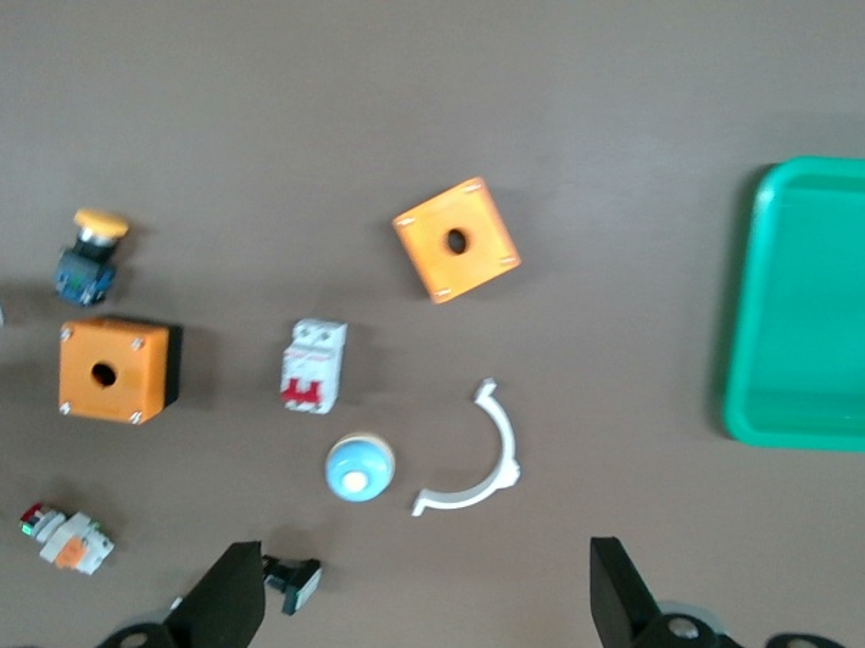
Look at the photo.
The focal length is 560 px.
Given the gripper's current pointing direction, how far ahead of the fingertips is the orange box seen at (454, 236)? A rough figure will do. 31 centimeters
